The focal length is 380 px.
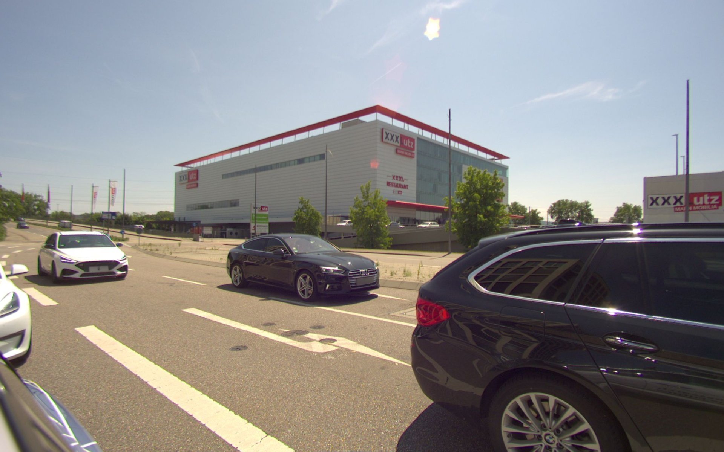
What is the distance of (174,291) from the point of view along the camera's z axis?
9208 millimetres

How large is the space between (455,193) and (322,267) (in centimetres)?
2939

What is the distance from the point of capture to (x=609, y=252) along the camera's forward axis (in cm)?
208

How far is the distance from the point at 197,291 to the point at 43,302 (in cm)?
297

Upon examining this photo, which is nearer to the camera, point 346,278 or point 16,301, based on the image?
point 16,301

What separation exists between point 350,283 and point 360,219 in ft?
120

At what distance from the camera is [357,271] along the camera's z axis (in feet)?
25.1

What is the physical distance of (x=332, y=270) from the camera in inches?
297

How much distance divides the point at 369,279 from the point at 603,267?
586 cm

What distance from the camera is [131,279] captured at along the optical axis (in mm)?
11793

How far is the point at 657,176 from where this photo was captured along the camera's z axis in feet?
97.6

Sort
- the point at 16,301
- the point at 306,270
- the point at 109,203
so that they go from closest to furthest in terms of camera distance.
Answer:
the point at 16,301, the point at 306,270, the point at 109,203

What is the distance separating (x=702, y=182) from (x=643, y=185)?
353 centimetres

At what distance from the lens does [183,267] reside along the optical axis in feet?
52.0

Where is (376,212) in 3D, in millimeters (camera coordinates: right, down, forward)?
(2208, -1345, 41896)

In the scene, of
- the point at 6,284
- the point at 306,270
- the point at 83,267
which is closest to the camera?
the point at 6,284

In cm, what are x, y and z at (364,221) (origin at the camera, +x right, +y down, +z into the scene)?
(94, -33, 4208)

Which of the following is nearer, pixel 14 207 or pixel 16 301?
pixel 16 301

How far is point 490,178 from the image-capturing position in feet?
111

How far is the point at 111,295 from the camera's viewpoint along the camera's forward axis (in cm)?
866

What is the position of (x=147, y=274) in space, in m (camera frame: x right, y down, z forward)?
(-7.38, 1.70, 13.28)

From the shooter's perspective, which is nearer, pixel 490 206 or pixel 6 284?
pixel 6 284

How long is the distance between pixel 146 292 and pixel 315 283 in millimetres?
4463
